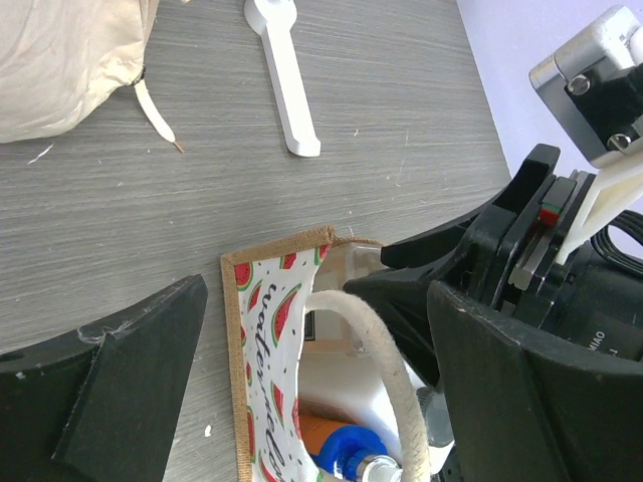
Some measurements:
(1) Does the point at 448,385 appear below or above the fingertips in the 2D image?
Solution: Below.
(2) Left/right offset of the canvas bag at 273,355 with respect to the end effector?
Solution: Left 3.3 cm.
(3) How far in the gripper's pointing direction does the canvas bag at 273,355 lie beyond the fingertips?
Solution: ~3.6 cm.
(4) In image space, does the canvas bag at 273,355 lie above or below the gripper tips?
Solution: Below.
